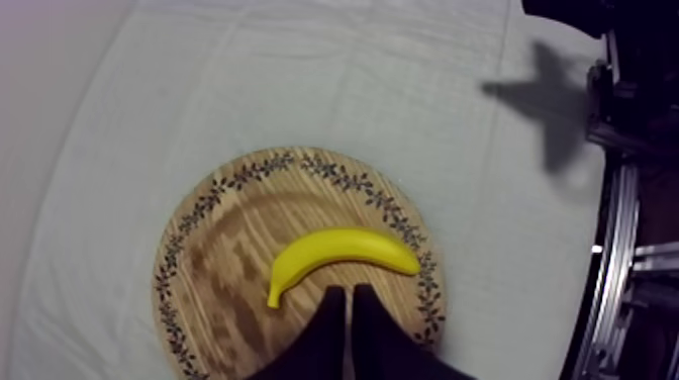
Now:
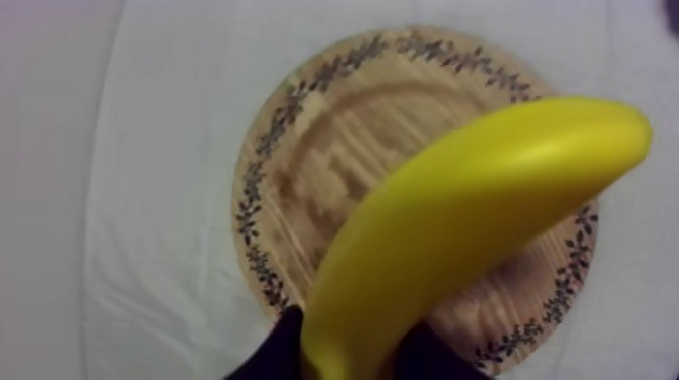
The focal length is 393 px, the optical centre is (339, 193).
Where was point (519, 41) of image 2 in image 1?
[400, 172]
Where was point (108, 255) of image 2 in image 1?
[45, 286]
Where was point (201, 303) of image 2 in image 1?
[117, 343]
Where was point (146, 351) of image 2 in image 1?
[63, 376]
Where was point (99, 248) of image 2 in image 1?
[38, 278]
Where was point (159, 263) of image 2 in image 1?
[87, 302]
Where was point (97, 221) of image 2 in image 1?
[41, 255]
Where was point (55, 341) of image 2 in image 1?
out of view
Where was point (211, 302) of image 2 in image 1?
[126, 343]
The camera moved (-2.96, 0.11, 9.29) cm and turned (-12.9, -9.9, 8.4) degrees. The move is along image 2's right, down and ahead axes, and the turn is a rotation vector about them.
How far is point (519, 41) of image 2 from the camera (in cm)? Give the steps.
In image 1: (400, 172)
Lens distortion: too large to triangulate
Estimated depth ~ 28.7 cm
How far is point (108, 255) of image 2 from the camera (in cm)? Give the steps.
In image 1: (45, 286)
Lens distortion: too large to triangulate
Estimated depth ~ 44.3 cm
